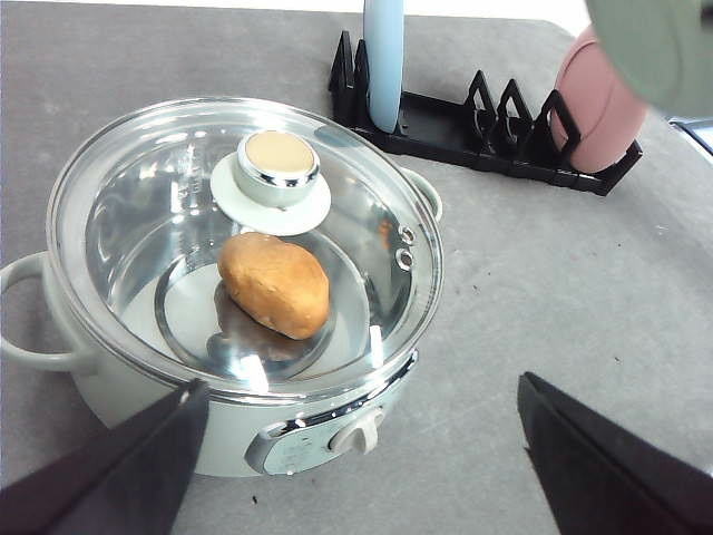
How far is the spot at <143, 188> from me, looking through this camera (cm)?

Its depth is about 35.1 centimeters.

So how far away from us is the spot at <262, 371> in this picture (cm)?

Around 36.9 centimeters.

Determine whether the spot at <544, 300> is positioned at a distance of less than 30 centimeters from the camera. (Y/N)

N

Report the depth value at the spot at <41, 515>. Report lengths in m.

The depth is 0.071 meters.

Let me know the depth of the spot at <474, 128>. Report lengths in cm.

The camera is 69.6 centimeters from the spot at <474, 128>.

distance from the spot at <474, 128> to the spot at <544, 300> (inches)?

My estimate is 10.5 inches.

